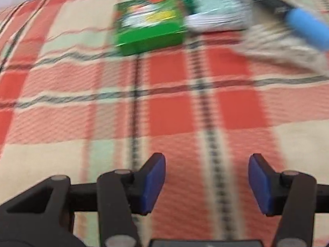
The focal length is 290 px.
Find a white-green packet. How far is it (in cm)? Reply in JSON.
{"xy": [218, 7], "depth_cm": 23.4}
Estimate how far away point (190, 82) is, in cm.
21.2
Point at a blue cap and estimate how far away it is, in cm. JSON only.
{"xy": [313, 29], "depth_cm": 20.1}
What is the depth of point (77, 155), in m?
0.171
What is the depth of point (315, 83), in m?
0.210
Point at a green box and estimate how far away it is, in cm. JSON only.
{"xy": [150, 24], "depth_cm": 23.4}
